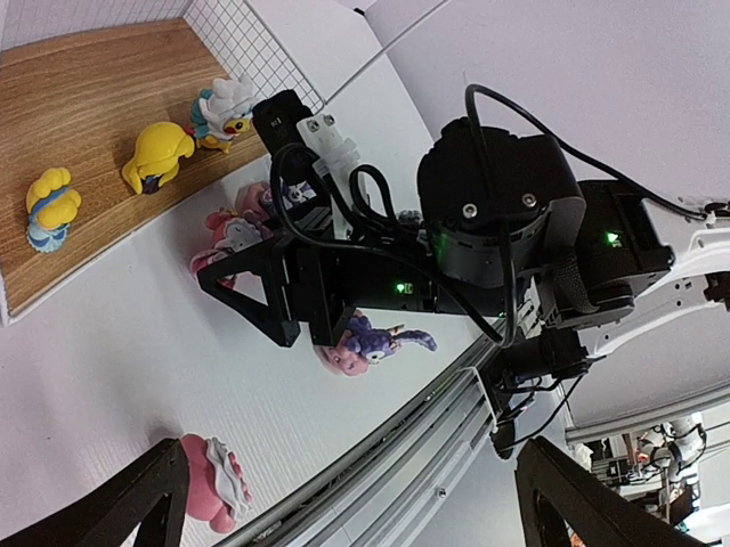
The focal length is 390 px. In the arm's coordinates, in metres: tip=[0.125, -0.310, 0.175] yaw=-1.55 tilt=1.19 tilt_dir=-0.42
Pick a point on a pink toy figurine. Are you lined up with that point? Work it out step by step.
Pink toy figurine: pixel (219, 498)
Spot straight below the gripper: (147, 457)
Gap right in the image ≈ 0.024 m
Gap up in the image ≈ -0.016 m
Image right, in the arm's axes = (cos(yaw), sin(yaw)) = (cos(-1.55), sin(-1.55)) = (0.021, -1.000)
Image up, in the arm's axes = (-sin(yaw), cos(yaw)) = (1.000, 0.021)
Move = gap right · image right + gap up · image up = 0.024 · (0.021, -1.000) + (-0.016) · (1.000, 0.021) = (-0.015, -0.024) m
New position = tip + move = (0.125, -0.310) + (-0.015, -0.024) = (0.110, -0.334) m
Length of the move = √((-0.015)² + (-0.024)²) = 0.028 m
Lined up (within 0.02 m)? 0.028 ≥ 0.02, so no
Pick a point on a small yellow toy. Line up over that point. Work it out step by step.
Small yellow toy: pixel (163, 141)
Spot straight below the gripper: (147, 457)
Gap right in the image ≈ -0.057 m, ignoring height (the point only appears right of the landing spot because of the viewpoint)
Gap up in the image ≈ 0.175 m
Image right, in the arm's axes = (cos(yaw), sin(yaw)) = (cos(-1.55), sin(-1.55)) = (0.021, -1.000)
Image up, in the arm's axes = (-sin(yaw), cos(yaw)) = (1.000, 0.021)
Move = gap right · image right + gap up · image up = -0.057 · (0.021, -1.000) + 0.175 · (1.000, 0.021) = (0.174, 0.061) m
New position = tip + move = (0.125, -0.310) + (0.174, 0.061) = (0.299, -0.249) m
Length of the move = √(0.174² + 0.061²) = 0.184 m
Lined up to begin with (within 0.02 m)? 0.184 ≥ 0.02, so no
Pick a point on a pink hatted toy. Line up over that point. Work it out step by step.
Pink hatted toy: pixel (363, 344)
Spot straight below the gripper: (147, 457)
Gap right in the image ≈ 0.143 m
Gap up in the image ≈ 0.107 m
Image right, in the arm's axes = (cos(yaw), sin(yaw)) = (cos(-1.55), sin(-1.55)) = (0.021, -1.000)
Image up, in the arm's axes = (-sin(yaw), cos(yaw)) = (1.000, 0.021)
Move = gap right · image right + gap up · image up = 0.143 · (0.021, -1.000) + 0.107 · (1.000, 0.021) = (0.110, -0.141) m
New position = tip + move = (0.125, -0.310) + (0.110, -0.141) = (0.235, -0.451) m
Length of the move = √(0.110² + (-0.141)²) = 0.179 m
Lined up to begin with (within 0.02 m)? 0.179 ≥ 0.02, so no
